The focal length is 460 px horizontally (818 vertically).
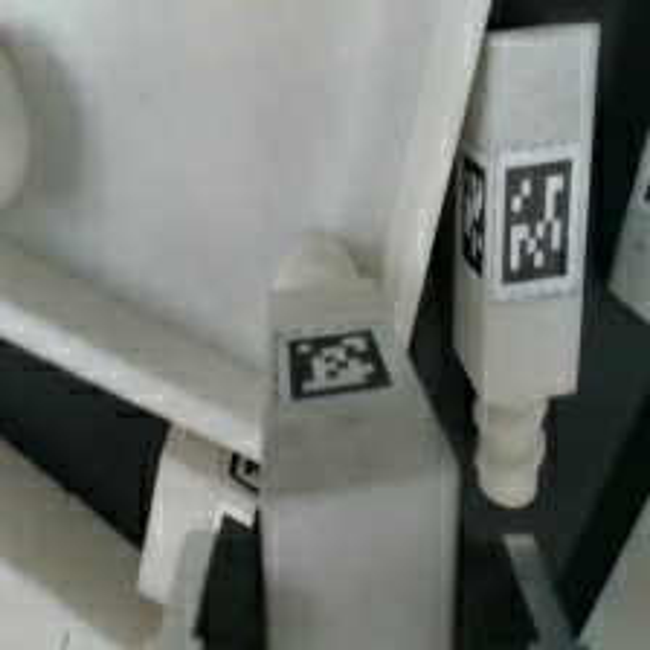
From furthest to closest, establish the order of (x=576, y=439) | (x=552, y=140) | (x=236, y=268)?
(x=576, y=439) > (x=236, y=268) > (x=552, y=140)

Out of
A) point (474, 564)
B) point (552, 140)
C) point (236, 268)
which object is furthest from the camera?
point (236, 268)

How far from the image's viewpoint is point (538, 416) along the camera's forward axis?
0.486ft

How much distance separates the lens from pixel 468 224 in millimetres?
147

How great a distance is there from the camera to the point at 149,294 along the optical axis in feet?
0.51

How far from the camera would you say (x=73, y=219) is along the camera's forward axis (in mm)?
149

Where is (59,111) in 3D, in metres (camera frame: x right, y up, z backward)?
(-0.084, 0.036, -0.143)

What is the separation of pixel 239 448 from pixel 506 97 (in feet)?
0.32

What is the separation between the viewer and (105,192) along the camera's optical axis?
14.8 centimetres

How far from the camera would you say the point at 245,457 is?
14.4cm

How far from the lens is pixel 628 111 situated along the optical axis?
0.520 feet

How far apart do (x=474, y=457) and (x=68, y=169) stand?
154 mm

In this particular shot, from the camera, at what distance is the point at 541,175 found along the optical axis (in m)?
0.13

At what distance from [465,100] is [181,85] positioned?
0.09 meters

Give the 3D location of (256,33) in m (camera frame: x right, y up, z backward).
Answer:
(-0.023, 0.050, -0.143)

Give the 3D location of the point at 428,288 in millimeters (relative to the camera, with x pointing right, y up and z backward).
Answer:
(35, 6, -165)

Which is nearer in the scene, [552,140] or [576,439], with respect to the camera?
[552,140]

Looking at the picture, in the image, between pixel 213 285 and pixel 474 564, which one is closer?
pixel 474 564

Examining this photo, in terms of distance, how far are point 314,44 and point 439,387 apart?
0.272ft

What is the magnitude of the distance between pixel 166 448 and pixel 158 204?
45mm

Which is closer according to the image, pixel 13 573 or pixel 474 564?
pixel 474 564

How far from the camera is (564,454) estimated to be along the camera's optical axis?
7.15 inches

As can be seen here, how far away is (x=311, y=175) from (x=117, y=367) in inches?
2.69
